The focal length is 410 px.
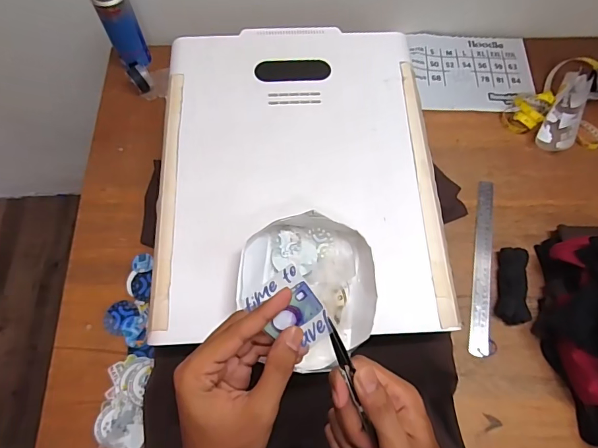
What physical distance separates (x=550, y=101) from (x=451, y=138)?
0.208 m

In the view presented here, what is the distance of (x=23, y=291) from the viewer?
1.535 metres

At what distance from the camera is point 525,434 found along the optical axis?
0.634 meters

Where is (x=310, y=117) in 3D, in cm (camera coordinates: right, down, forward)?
(1.9, -16.6, 64.1)

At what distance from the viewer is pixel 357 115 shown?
644 millimetres

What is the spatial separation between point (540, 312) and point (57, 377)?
2.588 feet

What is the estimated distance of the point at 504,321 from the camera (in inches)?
27.00

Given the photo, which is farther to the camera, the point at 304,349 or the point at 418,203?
the point at 418,203

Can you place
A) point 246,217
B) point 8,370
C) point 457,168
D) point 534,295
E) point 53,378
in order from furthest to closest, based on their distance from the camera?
1. point 8,370
2. point 457,168
3. point 534,295
4. point 53,378
5. point 246,217

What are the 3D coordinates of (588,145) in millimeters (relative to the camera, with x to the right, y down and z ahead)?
(578, -157, 820)

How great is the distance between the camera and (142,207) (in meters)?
0.762

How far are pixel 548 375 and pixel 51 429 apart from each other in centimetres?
77.4

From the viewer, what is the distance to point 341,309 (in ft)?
1.668

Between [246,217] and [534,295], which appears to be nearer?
[246,217]

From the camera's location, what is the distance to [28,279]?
156.8cm

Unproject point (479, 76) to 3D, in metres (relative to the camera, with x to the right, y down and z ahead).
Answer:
(0.392, -0.321, 0.891)

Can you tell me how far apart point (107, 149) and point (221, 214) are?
378 mm

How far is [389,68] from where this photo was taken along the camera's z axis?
0.674 m

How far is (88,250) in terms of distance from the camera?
711 millimetres

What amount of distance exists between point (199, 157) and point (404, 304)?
0.359 meters

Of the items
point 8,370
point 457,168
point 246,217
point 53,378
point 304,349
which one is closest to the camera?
point 304,349

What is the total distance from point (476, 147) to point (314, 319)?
2.120 feet

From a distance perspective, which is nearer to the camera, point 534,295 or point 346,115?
point 346,115
